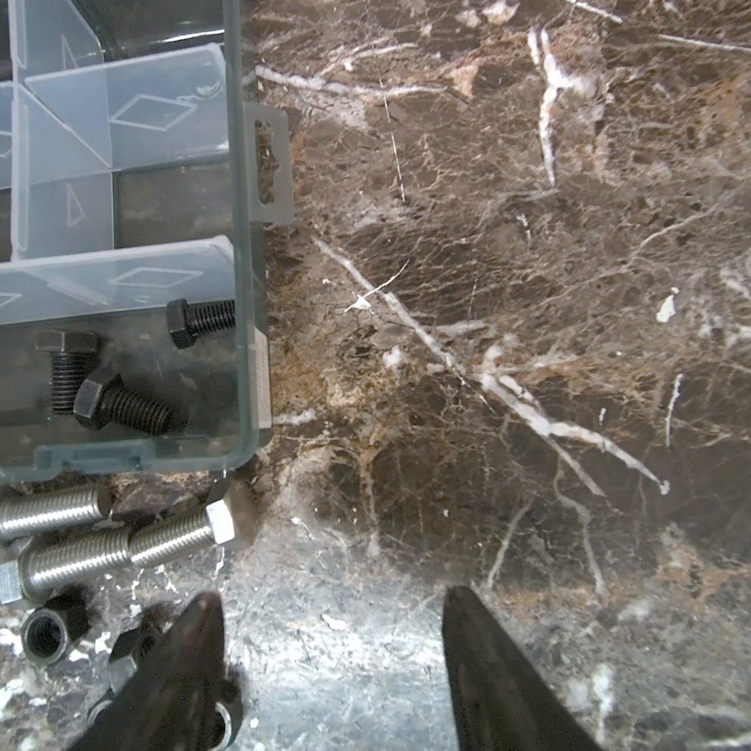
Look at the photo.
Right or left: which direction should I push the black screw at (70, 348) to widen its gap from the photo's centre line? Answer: left
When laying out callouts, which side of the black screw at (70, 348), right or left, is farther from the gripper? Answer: left
